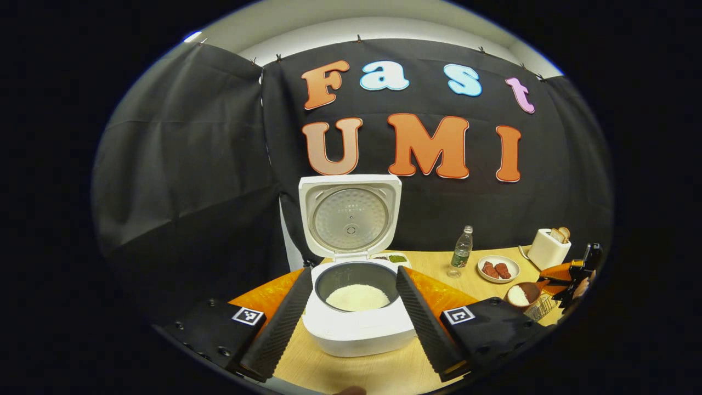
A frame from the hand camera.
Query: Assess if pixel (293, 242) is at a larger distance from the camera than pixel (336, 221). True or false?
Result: true
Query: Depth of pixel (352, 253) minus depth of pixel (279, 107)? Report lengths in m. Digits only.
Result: -0.398
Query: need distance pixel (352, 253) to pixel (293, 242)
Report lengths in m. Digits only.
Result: 0.746
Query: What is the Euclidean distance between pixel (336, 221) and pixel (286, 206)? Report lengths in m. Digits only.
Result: 0.695
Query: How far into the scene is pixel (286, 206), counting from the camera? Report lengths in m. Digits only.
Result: 1.023
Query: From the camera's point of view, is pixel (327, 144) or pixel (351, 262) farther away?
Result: pixel (327, 144)
